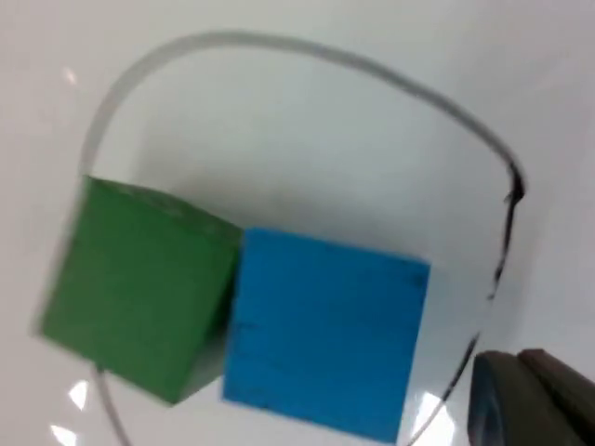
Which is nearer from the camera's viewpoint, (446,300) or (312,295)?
(312,295)

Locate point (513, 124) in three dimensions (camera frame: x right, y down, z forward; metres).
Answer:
(0.072, -0.038, 0.190)

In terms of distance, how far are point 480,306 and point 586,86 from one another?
0.079 meters

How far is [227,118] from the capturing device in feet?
0.676

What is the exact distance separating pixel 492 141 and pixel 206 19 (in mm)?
110

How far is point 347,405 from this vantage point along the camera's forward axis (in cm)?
15.1

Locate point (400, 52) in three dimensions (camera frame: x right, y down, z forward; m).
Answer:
(0.035, -0.064, 0.195)

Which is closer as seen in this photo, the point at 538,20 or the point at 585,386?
the point at 585,386

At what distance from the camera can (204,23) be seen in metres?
0.206

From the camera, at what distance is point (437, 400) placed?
0.196 metres

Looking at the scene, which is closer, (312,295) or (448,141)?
(312,295)

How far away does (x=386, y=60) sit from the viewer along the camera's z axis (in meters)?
0.196

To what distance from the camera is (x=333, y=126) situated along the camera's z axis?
199 mm

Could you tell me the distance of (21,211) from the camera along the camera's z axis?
220 millimetres

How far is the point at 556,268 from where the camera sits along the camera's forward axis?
7.44 inches

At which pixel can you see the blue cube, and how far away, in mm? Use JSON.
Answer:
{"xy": [325, 329], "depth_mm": 151}

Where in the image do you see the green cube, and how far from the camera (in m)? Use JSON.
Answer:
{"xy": [140, 289], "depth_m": 0.161}

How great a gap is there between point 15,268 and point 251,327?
0.118 meters

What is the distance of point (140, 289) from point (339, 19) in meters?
0.114
